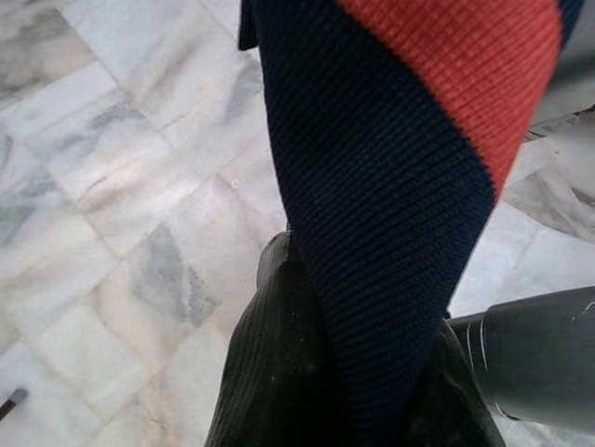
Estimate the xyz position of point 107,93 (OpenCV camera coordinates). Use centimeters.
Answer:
(-49.3, -32.1, 94.3)

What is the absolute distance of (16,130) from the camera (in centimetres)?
93.4

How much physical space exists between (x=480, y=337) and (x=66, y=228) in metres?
0.900

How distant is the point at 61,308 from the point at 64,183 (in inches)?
11.55

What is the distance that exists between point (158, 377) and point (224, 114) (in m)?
0.610

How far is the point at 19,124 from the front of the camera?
36.90 inches

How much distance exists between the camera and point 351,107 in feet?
0.174

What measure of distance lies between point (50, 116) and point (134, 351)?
622mm

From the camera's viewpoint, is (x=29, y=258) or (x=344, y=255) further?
(x=29, y=258)

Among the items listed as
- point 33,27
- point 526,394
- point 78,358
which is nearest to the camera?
point 526,394

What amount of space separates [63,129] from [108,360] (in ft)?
1.869

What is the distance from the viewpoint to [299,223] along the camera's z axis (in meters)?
0.061

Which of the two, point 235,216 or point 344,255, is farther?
point 235,216

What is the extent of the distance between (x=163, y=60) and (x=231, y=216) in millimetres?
457

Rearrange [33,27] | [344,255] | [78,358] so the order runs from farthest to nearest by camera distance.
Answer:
[33,27]
[78,358]
[344,255]

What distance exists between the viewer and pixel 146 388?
774 millimetres

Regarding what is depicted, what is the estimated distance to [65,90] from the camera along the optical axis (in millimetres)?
953

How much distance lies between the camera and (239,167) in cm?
87.8

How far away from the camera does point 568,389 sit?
0.720 feet

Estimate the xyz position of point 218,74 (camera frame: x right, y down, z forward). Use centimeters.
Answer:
(-21.0, -36.4, 93.6)

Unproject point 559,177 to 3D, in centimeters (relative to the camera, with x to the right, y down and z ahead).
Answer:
(60.1, -10.1, 87.5)

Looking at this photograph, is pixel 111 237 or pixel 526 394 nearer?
pixel 526 394

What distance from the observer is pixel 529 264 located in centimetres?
83.2
